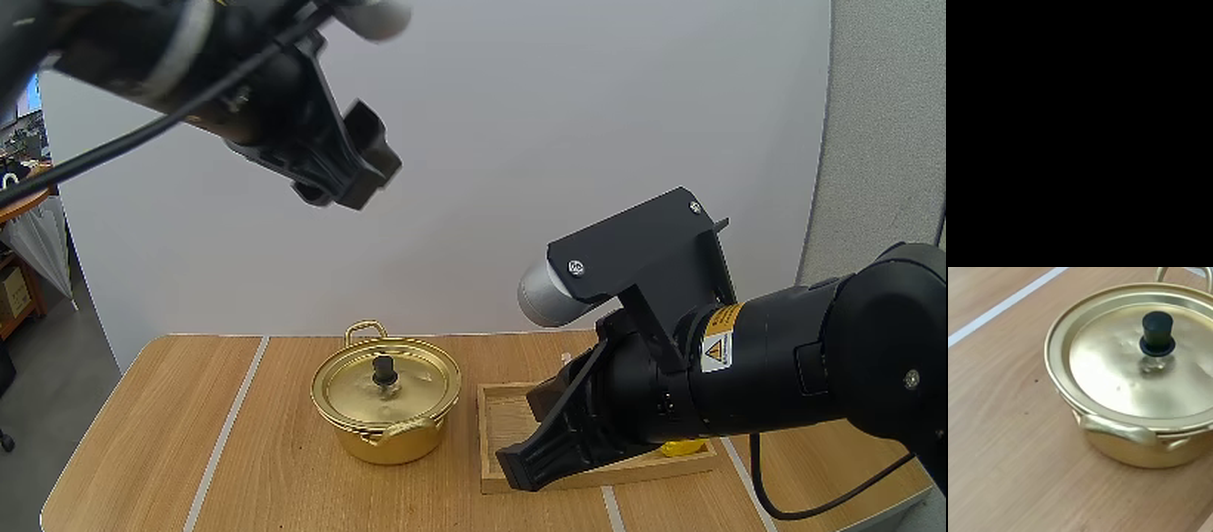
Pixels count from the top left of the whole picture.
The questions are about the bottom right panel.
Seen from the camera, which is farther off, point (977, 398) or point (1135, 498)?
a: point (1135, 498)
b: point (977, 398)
b

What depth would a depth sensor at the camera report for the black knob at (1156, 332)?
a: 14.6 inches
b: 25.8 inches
a

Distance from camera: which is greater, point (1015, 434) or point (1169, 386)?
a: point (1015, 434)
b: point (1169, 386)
a

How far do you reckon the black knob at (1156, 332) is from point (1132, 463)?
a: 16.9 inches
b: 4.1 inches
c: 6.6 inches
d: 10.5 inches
b

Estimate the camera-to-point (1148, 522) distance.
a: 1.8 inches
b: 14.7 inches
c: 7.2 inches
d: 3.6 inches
b

